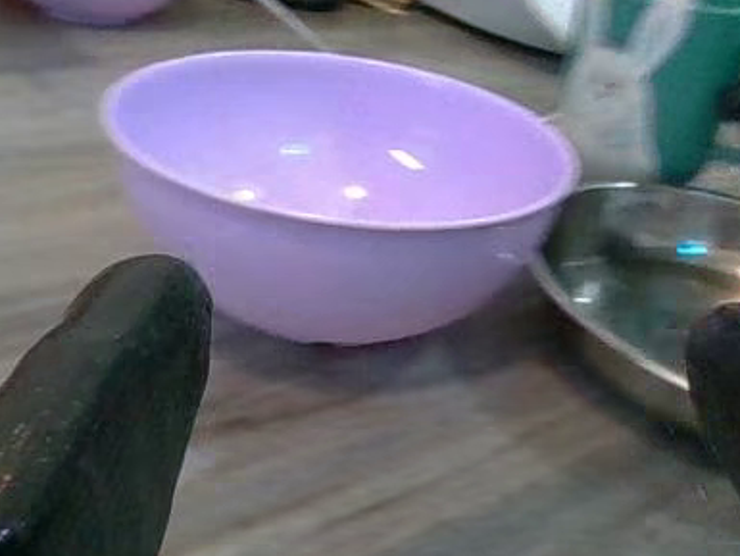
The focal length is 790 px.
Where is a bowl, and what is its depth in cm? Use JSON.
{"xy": [350, 201], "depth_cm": 28.6}
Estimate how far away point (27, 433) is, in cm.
6.2
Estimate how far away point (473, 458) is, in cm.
21.1
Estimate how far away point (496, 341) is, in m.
0.26
